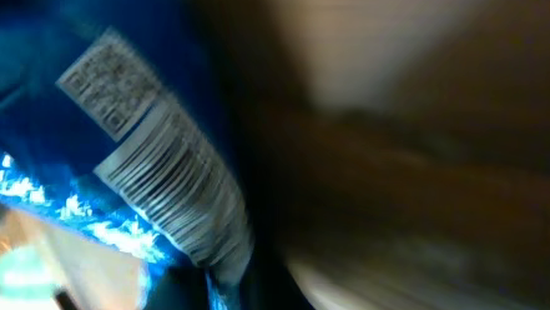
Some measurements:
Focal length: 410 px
- For a grab at the centre of this view, which way would the grab be too far relative to the barcode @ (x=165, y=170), left or right?
= right
- If a robot correctly reported which side of the barcode the blue packet @ (x=71, y=106) is on, what did it report, right or left?
= left
- Looking from the bottom of the picture upward, is the blue packet @ (x=71, y=106) seen earlier than the barcode?
= no
- If the camera swivels sideways, in which direction, left or right, does the blue packet @ (x=71, y=106) get centred before it is lost?
= left
